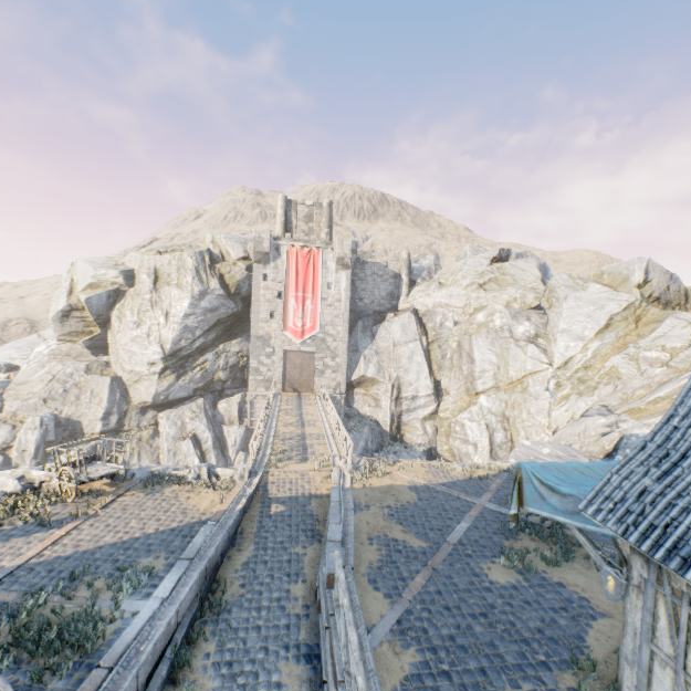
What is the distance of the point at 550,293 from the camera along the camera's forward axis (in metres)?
29.8

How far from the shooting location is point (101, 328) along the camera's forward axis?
3376cm

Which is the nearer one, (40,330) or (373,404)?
(373,404)

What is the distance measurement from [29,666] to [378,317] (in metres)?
33.0

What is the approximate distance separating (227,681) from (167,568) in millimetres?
2868

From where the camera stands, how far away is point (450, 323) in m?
34.1

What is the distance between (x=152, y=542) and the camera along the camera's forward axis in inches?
395

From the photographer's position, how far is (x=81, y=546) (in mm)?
9689

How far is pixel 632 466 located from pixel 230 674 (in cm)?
905

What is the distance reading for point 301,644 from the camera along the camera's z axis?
27.7 ft

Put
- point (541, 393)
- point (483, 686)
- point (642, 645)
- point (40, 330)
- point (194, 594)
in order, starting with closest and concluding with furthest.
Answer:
point (642, 645) → point (483, 686) → point (194, 594) → point (541, 393) → point (40, 330)

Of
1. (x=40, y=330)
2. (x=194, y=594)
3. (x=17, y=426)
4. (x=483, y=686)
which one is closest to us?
(x=483, y=686)

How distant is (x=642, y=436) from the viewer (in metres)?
17.2

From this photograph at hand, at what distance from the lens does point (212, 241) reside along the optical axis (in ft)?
117

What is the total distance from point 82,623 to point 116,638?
0.73 m

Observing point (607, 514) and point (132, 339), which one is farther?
point (132, 339)

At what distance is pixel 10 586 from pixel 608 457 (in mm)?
22804

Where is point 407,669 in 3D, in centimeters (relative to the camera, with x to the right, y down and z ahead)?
(115, 602, 662)

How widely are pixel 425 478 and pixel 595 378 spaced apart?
15.9 m

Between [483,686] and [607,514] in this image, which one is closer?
[607,514]

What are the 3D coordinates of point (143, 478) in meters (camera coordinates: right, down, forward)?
(-7.96, 5.21, 13.93)

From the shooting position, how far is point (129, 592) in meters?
8.08

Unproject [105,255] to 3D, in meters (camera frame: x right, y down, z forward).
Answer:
(-25.61, -9.59, 37.65)
